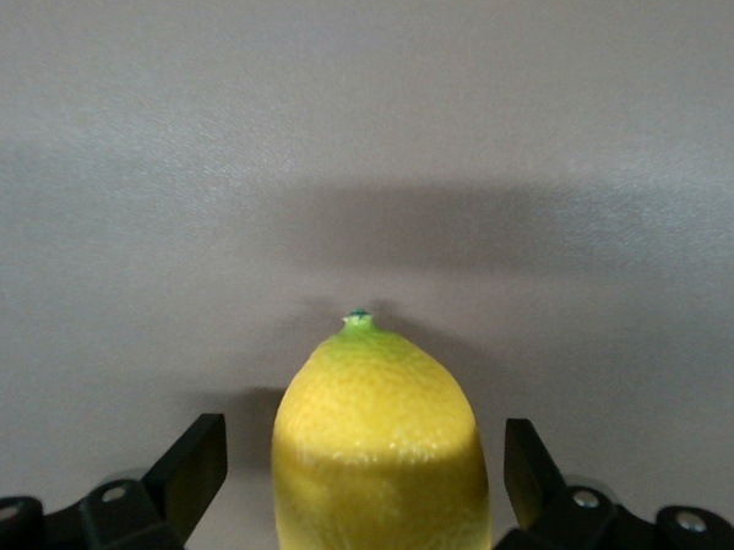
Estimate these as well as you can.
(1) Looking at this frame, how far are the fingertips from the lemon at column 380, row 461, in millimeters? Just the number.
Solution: 50
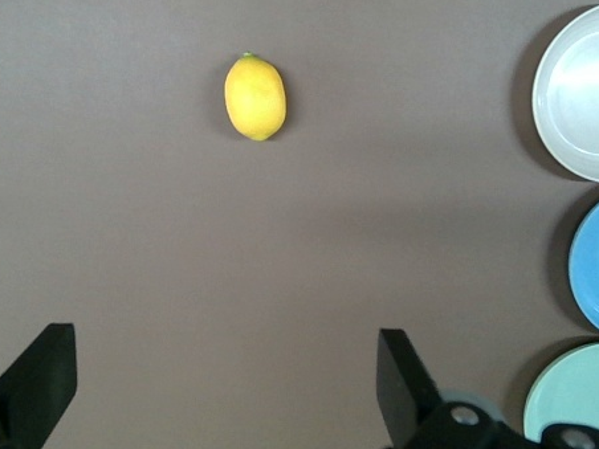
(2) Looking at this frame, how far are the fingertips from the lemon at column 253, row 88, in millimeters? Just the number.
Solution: 382
